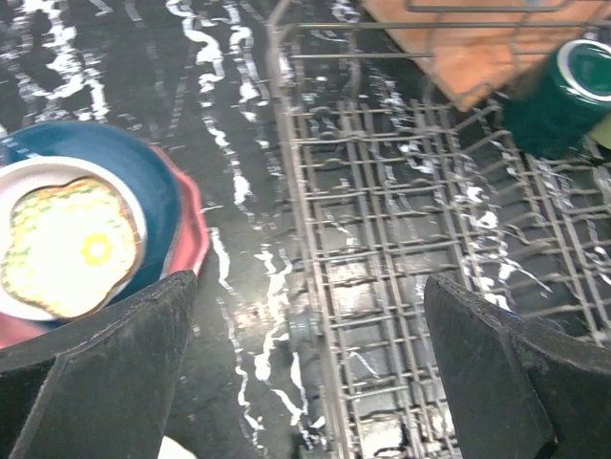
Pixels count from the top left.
If the gripper needs to reach the teal mug, does it go right or left from the camera's viewpoint? Answer: right
If the gripper shifted slightly right, as seen from its camera, would its distance to the teal mug become larger or smaller? Answer: smaller
